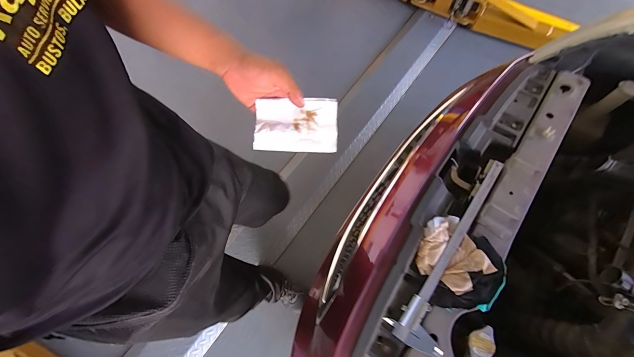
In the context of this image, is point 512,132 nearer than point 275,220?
Yes

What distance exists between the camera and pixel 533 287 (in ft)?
2.10

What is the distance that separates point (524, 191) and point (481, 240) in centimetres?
13.8

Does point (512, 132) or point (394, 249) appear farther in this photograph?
point (512, 132)

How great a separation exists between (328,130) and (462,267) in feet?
1.17

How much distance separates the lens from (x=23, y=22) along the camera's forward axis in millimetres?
171

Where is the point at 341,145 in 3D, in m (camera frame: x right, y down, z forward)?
(0.132, -0.175, 1.449)

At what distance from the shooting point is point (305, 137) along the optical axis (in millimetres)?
428

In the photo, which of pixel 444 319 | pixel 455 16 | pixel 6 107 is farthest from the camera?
pixel 455 16

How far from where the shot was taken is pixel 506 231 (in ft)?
1.72

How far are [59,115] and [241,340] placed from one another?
1200mm

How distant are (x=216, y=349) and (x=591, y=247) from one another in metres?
1.27

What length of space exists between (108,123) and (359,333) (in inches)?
20.14

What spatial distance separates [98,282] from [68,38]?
0.25 meters

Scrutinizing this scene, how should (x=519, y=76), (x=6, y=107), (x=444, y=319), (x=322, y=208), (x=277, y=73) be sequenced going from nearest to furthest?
(x=6, y=107) < (x=277, y=73) < (x=444, y=319) < (x=519, y=76) < (x=322, y=208)

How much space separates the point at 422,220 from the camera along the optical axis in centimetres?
54.5

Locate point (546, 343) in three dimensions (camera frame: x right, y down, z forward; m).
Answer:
(0.413, 0.297, 0.491)

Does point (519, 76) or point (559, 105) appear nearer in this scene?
point (559, 105)

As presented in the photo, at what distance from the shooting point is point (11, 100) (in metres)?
0.17

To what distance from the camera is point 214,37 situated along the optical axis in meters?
0.38

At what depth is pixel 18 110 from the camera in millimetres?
179

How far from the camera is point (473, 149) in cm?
61.0

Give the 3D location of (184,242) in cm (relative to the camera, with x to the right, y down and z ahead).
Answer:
(-19.6, 9.4, 40.4)
